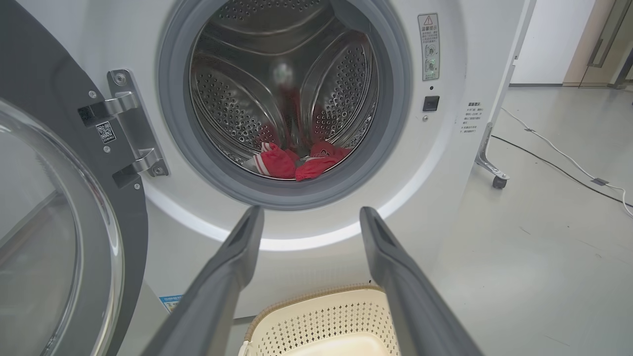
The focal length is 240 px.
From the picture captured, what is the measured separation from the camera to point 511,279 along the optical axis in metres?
0.594

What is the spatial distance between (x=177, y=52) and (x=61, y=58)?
9.8cm

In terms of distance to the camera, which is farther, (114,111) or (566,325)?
(566,325)

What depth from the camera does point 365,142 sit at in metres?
0.379

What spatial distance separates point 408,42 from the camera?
0.280 m

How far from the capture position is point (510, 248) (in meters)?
0.678

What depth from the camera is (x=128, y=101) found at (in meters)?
0.260

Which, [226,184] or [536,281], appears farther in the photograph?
[536,281]

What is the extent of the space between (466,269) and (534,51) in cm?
274.2

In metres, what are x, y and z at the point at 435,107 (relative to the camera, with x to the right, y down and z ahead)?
(0.165, -0.094, 0.328)

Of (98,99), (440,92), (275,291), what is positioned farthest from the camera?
(275,291)

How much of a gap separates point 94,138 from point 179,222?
16.6 cm

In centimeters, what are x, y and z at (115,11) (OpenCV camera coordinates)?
(-19.6, -16.1, 22.2)

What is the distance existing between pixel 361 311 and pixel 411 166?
0.960 ft

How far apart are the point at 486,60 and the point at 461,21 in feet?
0.202

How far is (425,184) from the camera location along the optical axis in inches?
14.86

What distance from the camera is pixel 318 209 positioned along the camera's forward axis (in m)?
0.400

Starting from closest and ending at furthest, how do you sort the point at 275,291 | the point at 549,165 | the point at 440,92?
the point at 440,92
the point at 275,291
the point at 549,165

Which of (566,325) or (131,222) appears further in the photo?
(566,325)

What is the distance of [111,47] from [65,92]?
7.7 centimetres

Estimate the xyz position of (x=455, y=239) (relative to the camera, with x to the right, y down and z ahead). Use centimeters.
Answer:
(41.6, 19.2, 71.2)

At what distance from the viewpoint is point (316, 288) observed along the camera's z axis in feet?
1.572

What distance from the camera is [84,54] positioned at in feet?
0.739
